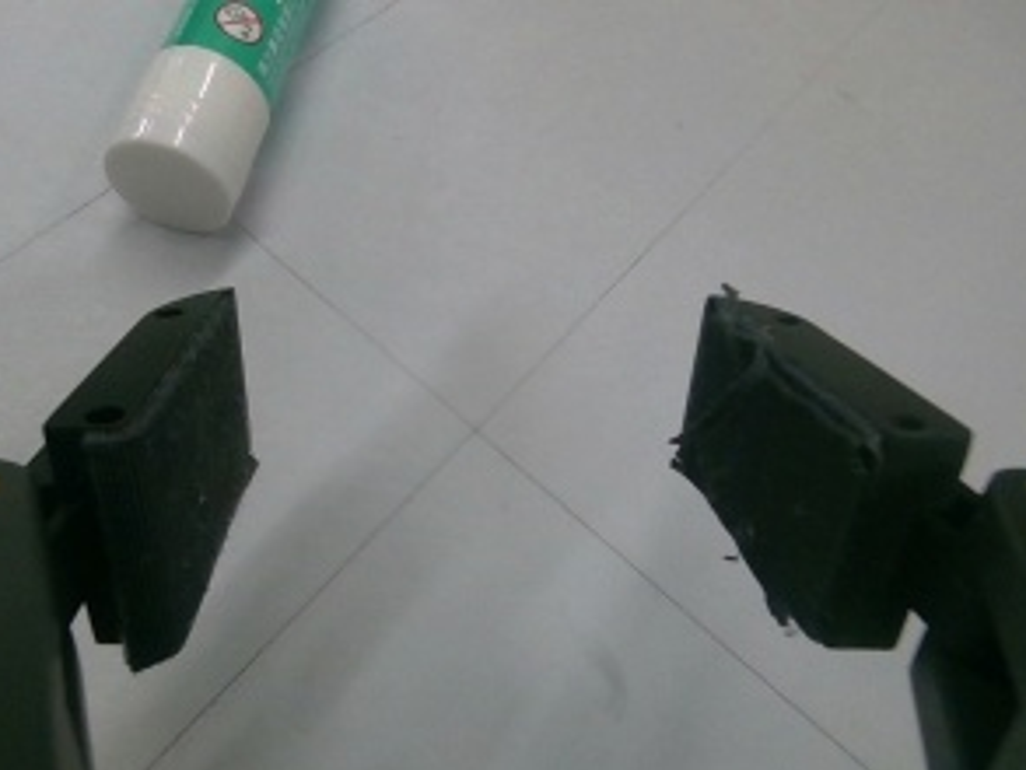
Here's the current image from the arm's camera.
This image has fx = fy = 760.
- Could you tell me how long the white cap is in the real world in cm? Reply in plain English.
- My estimate is 3.5 centimetres.
